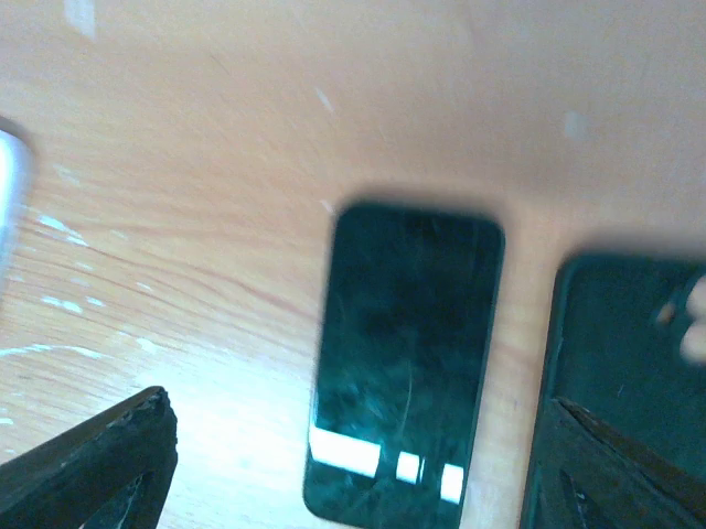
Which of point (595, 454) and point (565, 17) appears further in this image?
point (565, 17)

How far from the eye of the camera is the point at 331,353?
200mm

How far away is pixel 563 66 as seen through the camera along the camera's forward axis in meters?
0.180

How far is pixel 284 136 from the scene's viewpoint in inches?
7.95

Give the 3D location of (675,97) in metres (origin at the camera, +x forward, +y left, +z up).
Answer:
(0.173, -0.131, 0.067)

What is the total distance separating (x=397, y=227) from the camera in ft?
0.630

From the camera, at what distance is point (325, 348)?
0.201 metres

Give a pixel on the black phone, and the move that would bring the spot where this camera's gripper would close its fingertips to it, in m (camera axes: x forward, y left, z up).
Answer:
(404, 363), offset (0.098, -0.022, -0.013)

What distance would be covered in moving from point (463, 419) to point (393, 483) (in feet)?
0.148

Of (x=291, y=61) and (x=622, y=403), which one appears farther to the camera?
(x=291, y=61)

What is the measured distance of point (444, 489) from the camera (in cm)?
19.3

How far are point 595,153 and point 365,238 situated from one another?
103mm

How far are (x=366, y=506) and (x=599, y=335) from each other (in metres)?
0.128

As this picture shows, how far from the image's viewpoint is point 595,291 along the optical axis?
0.583 feet

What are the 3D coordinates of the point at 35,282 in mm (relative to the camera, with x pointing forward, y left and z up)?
(229, 170, -11)

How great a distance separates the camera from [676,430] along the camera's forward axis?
0.573 feet

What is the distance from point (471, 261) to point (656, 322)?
0.257 feet

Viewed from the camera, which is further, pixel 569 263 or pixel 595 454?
pixel 569 263
